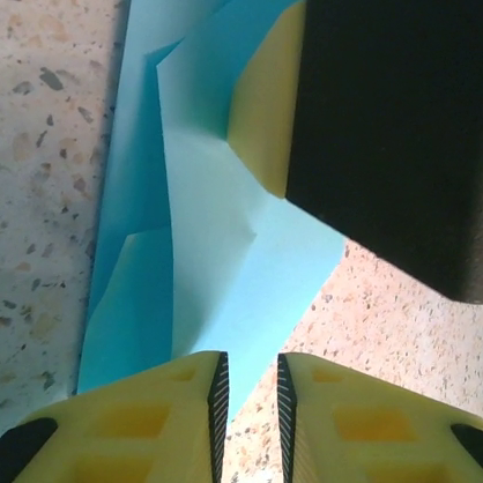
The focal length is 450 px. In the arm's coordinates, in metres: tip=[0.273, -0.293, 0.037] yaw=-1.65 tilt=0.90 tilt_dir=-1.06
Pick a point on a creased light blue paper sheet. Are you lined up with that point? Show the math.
Creased light blue paper sheet: pixel (245, 265)
Going straight down, the gripper lands at: (173, 342)
Offset right in the image ~ 0.024 m
Offset up in the image ~ 0.018 m
Image right, in the arm's axes = (cos(yaw), sin(yaw)) = (cos(-1.65), sin(-1.65)) = (-0.079, -0.997)
Image up, in the arm's axes = (-sin(yaw), cos(yaw)) = (0.997, -0.079)
Move = offset right * image right + offset up * image up = 0.024 * (-0.079, -0.997) + 0.018 * (0.997, -0.079) = (0.016, -0.025) m
Goal = tip + move = (0.273, -0.293) + (0.016, -0.025) = (0.289, -0.318) m
Length of the move = sqrt(0.016**2 + (-0.025)**2) = 0.030 m
Lined up (within 0.02 m)? 0.030 >= 0.02, so no
